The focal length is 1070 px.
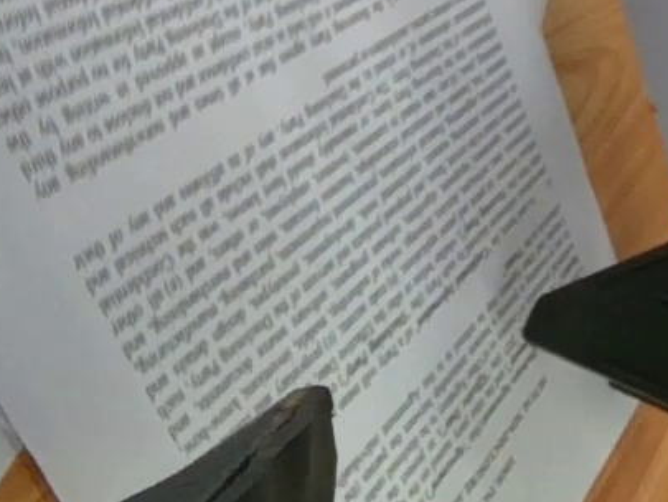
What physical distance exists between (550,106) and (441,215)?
0.07 meters

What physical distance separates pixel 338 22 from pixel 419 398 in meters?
0.09

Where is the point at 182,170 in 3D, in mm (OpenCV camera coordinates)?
(-27, -15, 208)

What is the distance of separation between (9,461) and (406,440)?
0.10 m

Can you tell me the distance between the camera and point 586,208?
329 mm

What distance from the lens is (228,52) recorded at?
0.22 metres

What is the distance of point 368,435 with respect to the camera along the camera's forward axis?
0.778 ft

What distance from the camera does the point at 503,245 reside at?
0.29 m

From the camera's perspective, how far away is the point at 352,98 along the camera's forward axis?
249mm

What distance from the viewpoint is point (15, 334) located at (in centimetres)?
17.8

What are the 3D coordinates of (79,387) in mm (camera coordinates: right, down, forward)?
(-40, 22, 185)

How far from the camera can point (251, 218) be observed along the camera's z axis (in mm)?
220

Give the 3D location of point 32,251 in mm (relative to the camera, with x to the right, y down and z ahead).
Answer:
(-46, 0, 182)

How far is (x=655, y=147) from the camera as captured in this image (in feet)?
1.24

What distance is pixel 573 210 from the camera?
1.061 feet
